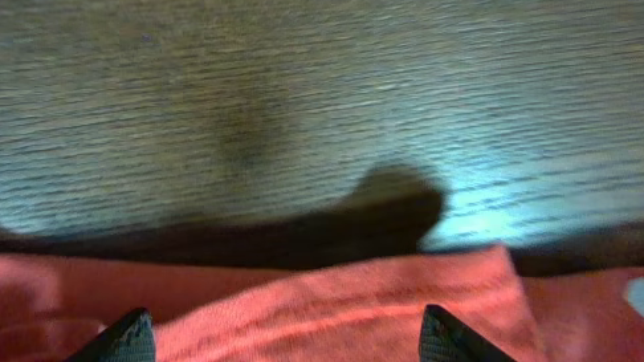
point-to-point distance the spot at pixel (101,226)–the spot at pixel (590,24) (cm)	14
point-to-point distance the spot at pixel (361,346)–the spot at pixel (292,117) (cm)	7
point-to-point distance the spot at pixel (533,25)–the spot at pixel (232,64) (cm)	8
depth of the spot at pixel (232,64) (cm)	10
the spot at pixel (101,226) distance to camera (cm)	11
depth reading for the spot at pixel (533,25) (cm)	12
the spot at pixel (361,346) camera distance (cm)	13
